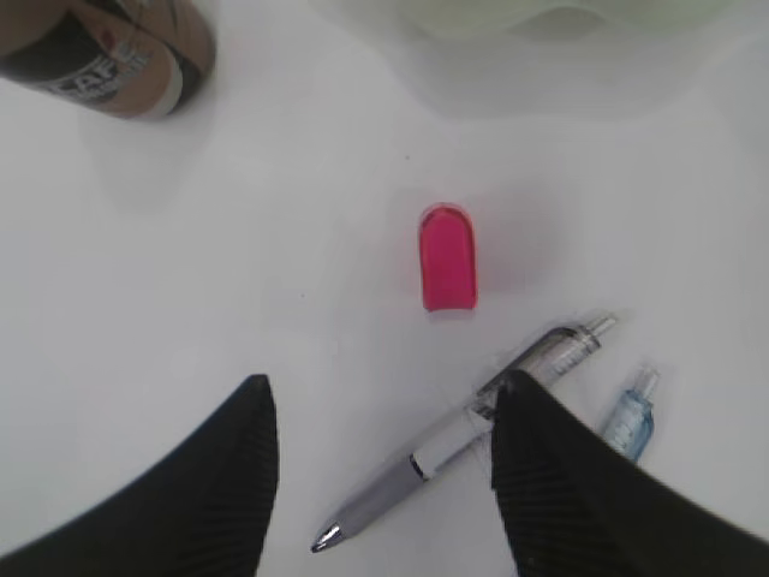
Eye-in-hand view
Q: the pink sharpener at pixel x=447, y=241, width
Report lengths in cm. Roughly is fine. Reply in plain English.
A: The width across the pink sharpener at pixel x=447, y=241 works out to 2 cm.
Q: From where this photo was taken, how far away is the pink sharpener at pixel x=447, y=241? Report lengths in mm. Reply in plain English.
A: The z-distance from the camera to the pink sharpener at pixel x=447, y=241 is 201 mm.
